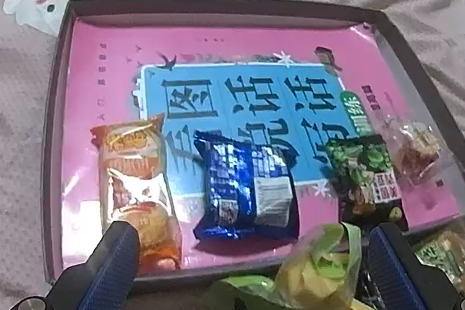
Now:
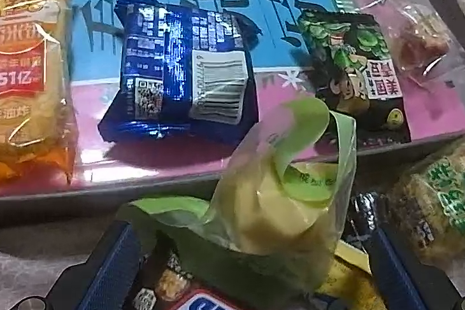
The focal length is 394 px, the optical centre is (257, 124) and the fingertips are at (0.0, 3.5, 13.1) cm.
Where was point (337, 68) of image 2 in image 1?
[353, 182]
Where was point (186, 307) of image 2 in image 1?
out of view
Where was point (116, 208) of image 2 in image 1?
[210, 284]
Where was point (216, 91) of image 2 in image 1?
[271, 206]
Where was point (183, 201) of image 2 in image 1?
[255, 278]
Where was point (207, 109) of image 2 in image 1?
[266, 218]
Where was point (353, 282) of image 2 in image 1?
out of view
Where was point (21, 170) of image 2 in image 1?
[144, 260]
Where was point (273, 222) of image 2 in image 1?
[312, 291]
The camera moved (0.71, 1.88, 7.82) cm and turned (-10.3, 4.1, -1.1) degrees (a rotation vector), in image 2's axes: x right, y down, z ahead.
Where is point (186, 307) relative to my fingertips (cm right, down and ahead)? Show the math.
In image 1: out of view, so can't triangulate
Depth by eye ≈ 12.1 cm
Right of the camera ≈ -2.4 cm
Down from the camera ≈ 6.1 cm
From the fingertips = (right, down, depth) - fingertips = (-2.4, 6.1, 12.1) - (0.0, 3.5, 13.1) = (-2.4, 2.6, -1.0) cm
Would closing now pinch that exact spot? no
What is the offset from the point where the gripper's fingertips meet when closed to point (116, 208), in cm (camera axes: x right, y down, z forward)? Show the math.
In image 1: (210, 284)
Lens distortion: noticeable, but triangulation still works here
Without the rotation = (210, 284) rotated by (10.3, -4.1, 1.1) degrees = (182, 206)
Shift in x = 182 - 116 = 66 px
Pixels from centre = 182 - 257 = -75 px
Depth = (focal length * move right - pixels from centre * move ahead) / shift = (394 * 0.71 - (-75) * 7.82) / 66 = (279.74 - (-586.5)) / 66 = 866.24 / 66 = 13.1 cm
Right of the camera ≈ -5.0 cm
Down from the camera ≈ 3.0 cm
From the fingertips = (right, down, depth) - fingertips = (-5.0, 3.0, 13.1) - (0.0, 3.5, 13.1) = (-5.0, -0.5, 0.0) cm
Would closing now pinch that exact spot? maybe
